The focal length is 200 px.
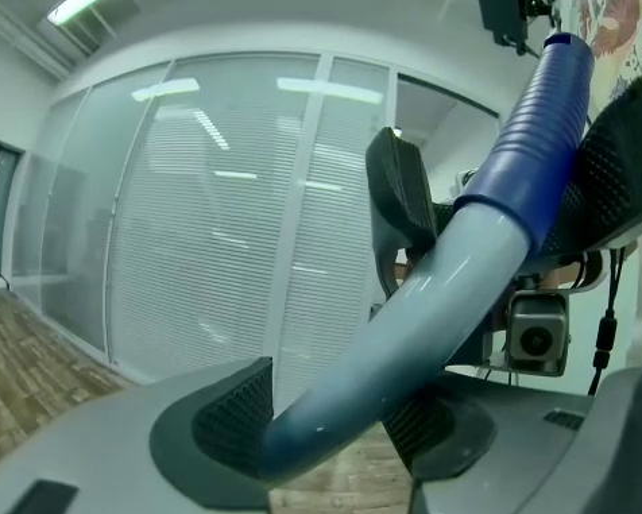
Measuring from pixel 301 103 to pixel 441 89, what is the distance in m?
1.042

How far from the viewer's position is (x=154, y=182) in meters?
1.062

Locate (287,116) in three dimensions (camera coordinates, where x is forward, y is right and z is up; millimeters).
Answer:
(1087, -202, 853)

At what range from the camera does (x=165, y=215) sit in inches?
41.79

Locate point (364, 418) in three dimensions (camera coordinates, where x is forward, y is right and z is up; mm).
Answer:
(71, 18, -68)

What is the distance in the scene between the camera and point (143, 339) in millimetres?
1033

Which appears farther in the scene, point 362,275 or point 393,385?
point 362,275

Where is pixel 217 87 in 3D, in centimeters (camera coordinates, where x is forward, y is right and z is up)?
(108.4, -71.8, 118.1)

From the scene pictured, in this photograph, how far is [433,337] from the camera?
67 mm

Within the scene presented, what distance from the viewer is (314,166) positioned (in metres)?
1.078

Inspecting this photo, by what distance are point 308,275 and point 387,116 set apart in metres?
1.082

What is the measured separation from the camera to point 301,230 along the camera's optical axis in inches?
42.24

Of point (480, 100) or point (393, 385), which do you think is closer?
point (393, 385)

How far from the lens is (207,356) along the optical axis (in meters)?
1.049

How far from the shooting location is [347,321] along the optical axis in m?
1.071

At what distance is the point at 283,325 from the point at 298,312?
11.2cm

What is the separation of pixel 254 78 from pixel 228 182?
0.790 meters

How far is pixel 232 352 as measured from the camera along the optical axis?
105.4 cm

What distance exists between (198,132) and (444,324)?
1.541 metres

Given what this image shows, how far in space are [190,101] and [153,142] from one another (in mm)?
384
